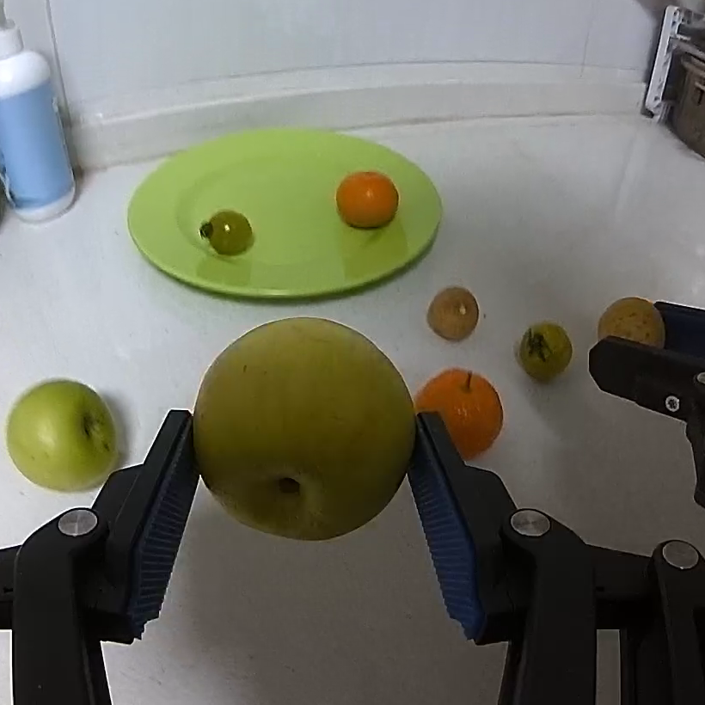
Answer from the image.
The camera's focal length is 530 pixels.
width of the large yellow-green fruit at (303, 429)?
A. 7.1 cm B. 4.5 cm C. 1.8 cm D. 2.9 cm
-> B.
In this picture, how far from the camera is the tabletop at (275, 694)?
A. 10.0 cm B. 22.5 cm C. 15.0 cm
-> C.
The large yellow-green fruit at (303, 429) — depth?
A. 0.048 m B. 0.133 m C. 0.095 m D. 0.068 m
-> C.
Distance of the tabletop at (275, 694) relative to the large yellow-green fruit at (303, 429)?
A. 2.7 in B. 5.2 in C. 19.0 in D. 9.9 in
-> B.
